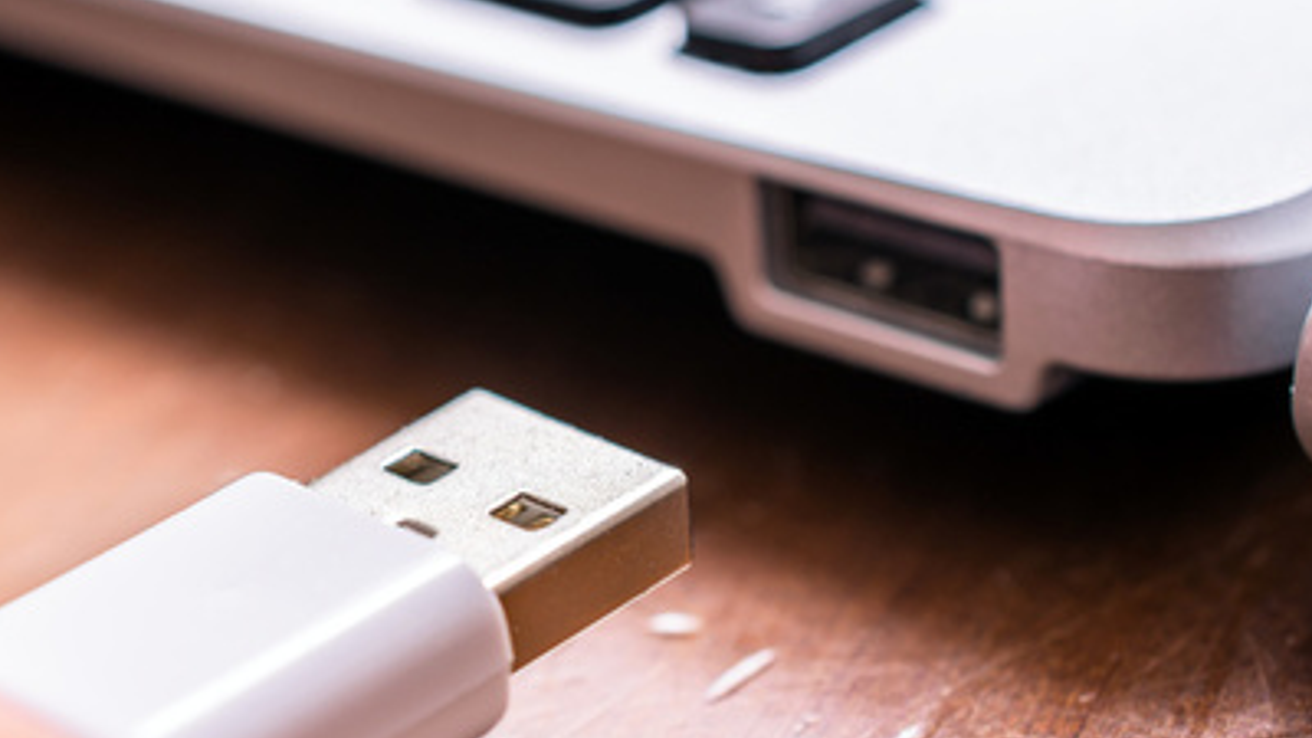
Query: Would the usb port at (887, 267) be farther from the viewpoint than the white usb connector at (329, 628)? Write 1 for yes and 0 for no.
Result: 1
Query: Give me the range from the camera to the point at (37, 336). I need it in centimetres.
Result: approx. 21.5 centimetres
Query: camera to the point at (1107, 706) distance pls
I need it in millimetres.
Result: approx. 163 millimetres
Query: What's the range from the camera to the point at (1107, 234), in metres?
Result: approx. 0.167 metres
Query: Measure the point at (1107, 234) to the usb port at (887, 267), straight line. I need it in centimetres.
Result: approx. 1.7 centimetres
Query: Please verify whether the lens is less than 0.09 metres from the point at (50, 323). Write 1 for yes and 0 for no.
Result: 0
